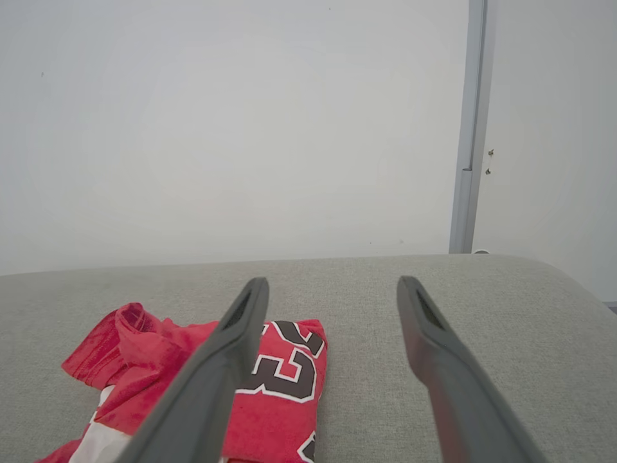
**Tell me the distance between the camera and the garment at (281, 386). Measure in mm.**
221 millimeters

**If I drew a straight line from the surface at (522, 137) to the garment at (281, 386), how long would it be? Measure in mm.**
672 millimeters

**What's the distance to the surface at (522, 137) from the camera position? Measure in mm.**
618 millimeters

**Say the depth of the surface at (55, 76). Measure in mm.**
606 millimeters

